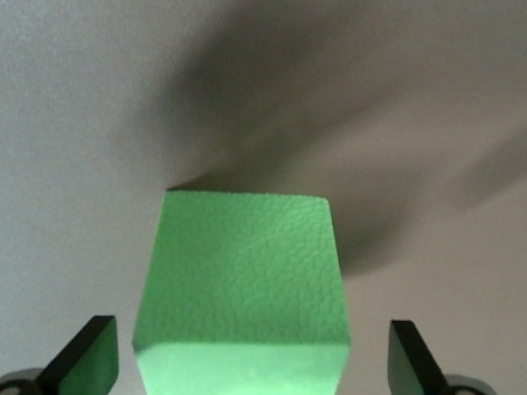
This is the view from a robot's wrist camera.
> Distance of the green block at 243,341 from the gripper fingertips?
About 4.0 centimeters from the green block at 243,341.
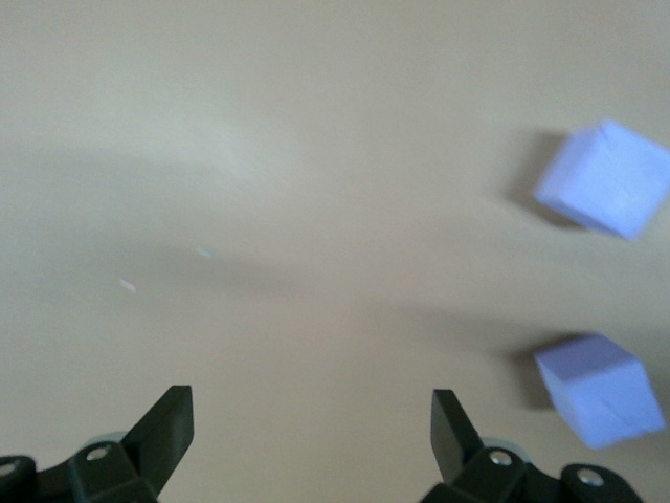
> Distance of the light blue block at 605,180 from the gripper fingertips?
About 26.1 centimeters from the light blue block at 605,180.
